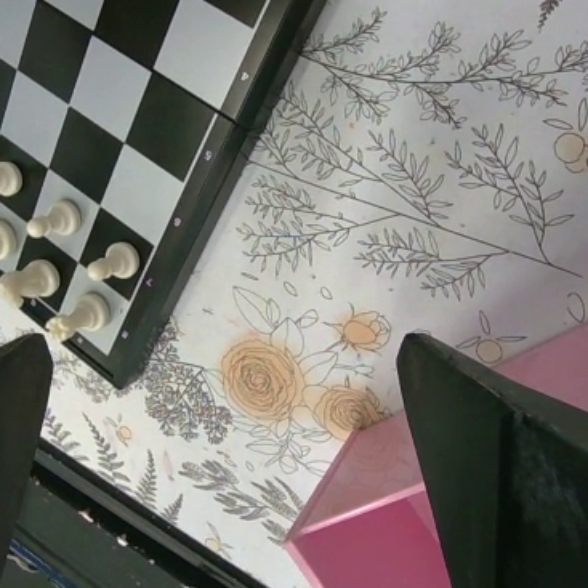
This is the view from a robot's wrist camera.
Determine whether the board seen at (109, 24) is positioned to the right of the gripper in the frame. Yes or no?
No.
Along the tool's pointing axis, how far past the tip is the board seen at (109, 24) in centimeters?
15.3 cm.
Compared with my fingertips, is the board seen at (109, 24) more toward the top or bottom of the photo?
Top.
